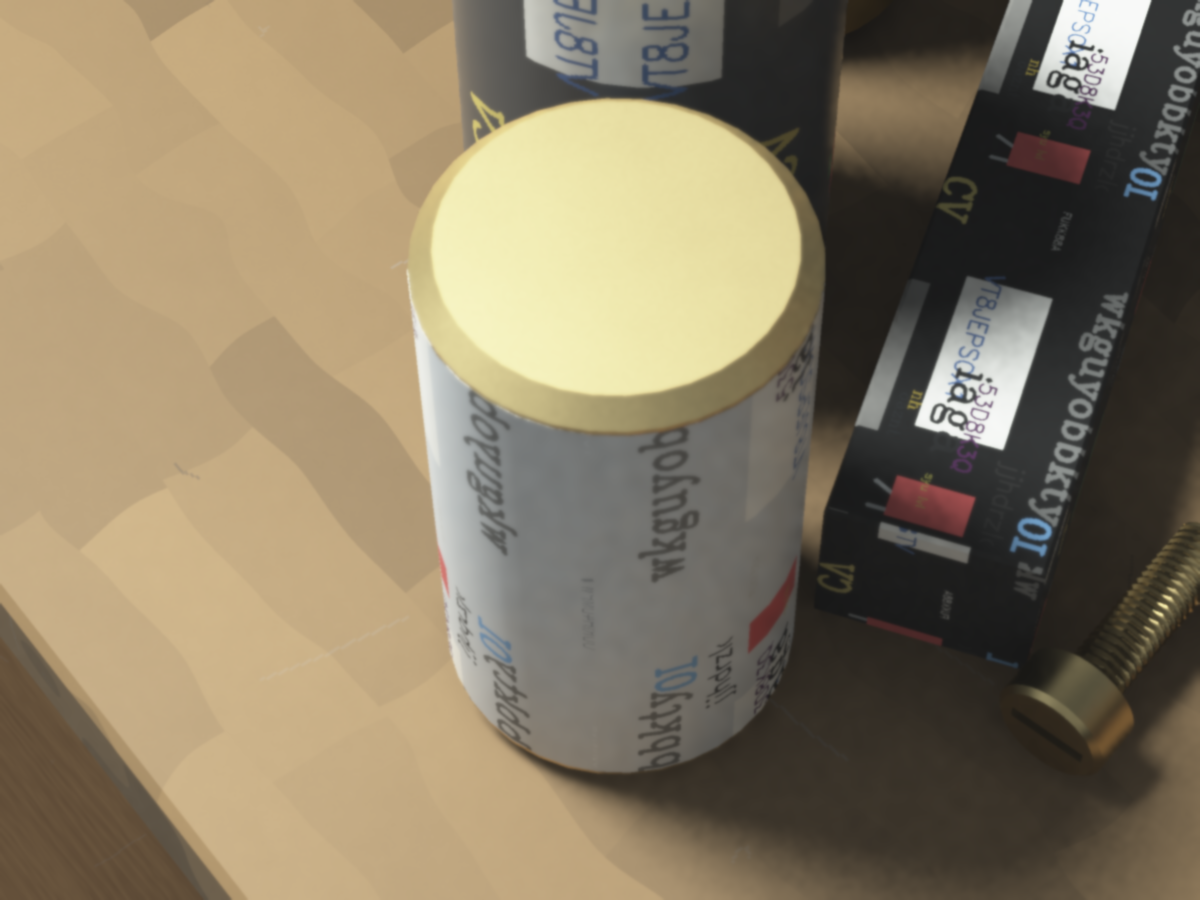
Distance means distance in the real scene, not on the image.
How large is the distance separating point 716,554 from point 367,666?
101mm

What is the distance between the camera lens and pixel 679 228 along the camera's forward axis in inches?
17.77

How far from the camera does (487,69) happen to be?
517mm

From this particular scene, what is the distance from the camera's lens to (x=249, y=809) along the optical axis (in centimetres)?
53.2

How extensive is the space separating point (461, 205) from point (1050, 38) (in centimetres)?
17.9

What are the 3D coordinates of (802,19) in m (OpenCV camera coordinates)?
(0.035, -0.075, 0.501)

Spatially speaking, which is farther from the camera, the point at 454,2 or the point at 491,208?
the point at 454,2

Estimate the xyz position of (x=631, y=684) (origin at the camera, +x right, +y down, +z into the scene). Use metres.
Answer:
(0.006, 0.041, 0.501)

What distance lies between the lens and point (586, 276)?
44.6 cm

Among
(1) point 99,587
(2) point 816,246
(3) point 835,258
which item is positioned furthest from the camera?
(3) point 835,258

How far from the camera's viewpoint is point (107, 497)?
570mm

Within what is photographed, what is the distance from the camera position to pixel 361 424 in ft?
1.899

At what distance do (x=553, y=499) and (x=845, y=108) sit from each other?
19.7 centimetres

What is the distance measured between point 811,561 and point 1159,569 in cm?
6.7

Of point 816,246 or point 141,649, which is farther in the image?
point 141,649

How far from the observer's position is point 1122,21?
1.927 ft

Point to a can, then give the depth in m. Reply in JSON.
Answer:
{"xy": [618, 425], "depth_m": 0.435}

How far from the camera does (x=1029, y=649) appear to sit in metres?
0.538
